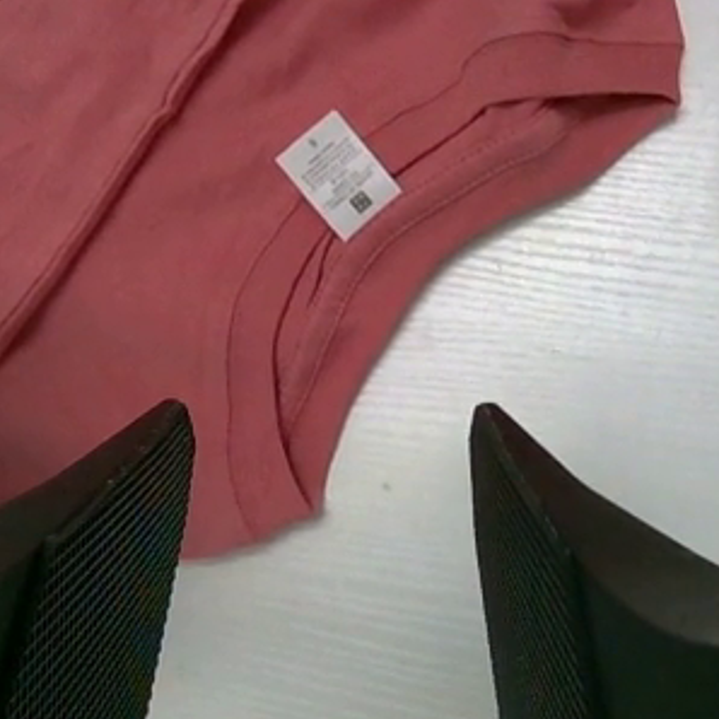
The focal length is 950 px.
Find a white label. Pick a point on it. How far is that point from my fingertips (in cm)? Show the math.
Where the fingertips would meet: at (327, 426), depth ≈ 14.9 cm
White label: at (338, 174), depth ≈ 31.2 cm
Forward = object depth − fingertip depth = 31.2 − 14.9 = 16.3 cm
Right of the fingertips ≈ -0.3 cm
Down from the fingertips ≈ -6.5 cm
Total distance = √(forward² + right² + down²) = √(16.3² + (-0.3)² + (-6.5)²) = 17.6 cm
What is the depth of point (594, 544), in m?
0.091
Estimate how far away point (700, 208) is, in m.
0.298
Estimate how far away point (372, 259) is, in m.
0.313
